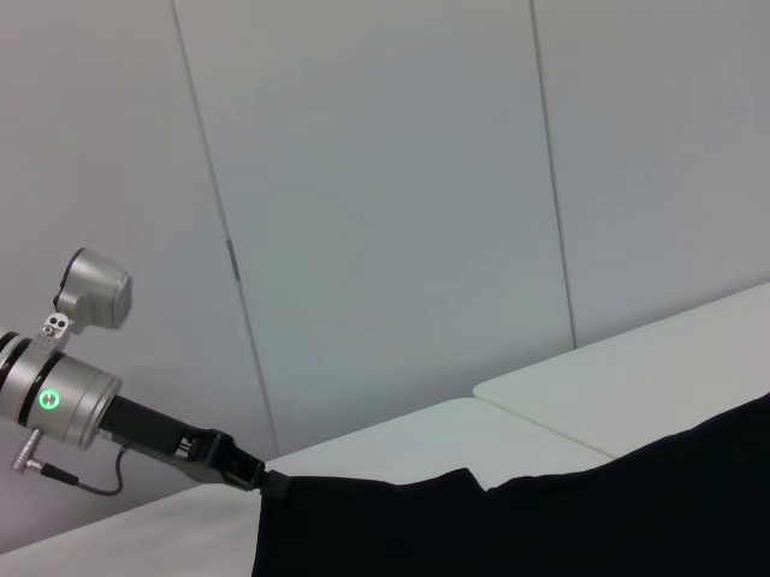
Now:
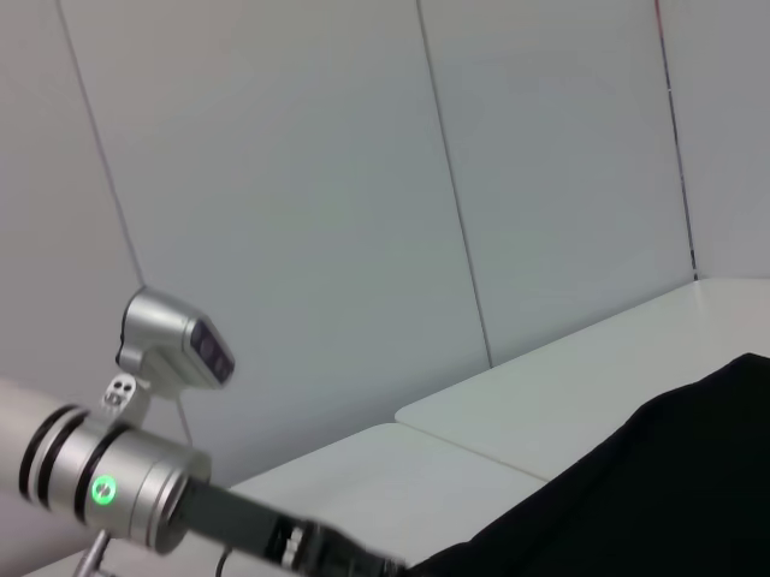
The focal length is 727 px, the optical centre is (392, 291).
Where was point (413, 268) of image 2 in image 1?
[500, 239]
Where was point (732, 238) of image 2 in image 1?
out of view
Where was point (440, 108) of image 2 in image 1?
[542, 72]
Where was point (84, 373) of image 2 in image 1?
[168, 324]
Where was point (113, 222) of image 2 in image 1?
[204, 175]
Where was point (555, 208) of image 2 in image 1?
[656, 184]
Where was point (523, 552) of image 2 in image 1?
[618, 543]
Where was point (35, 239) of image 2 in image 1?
[127, 187]
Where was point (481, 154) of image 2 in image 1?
[582, 122]
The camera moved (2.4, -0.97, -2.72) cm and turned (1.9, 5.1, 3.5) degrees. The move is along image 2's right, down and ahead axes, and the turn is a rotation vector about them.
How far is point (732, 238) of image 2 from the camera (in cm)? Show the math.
Match in image 1: out of view, so can't triangulate
Depth ≈ 107.9 cm
